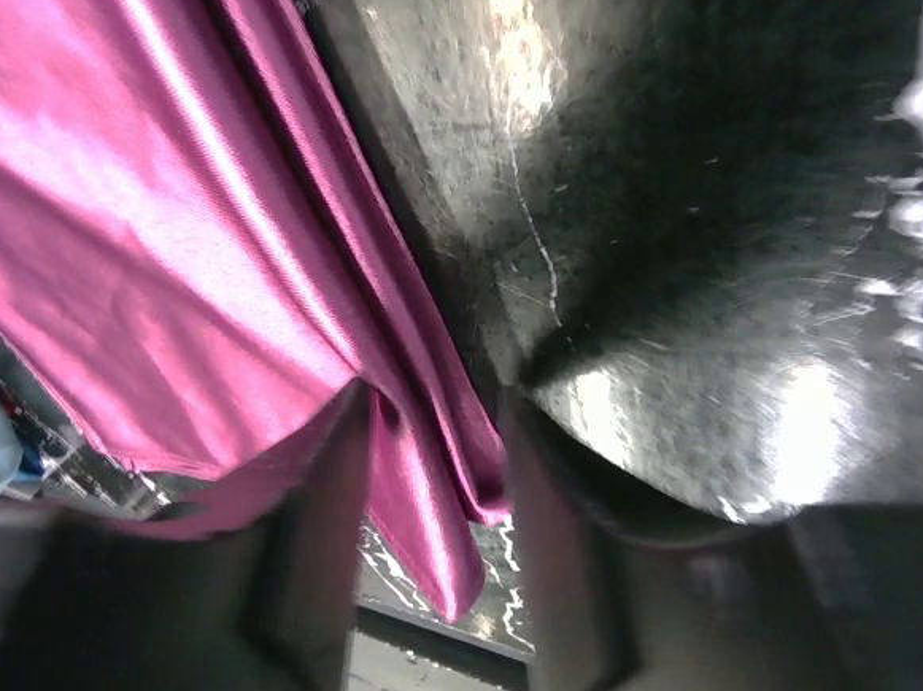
Figure out the distance from the fingertips to the cloth seen at [166, 223].
8.6 cm
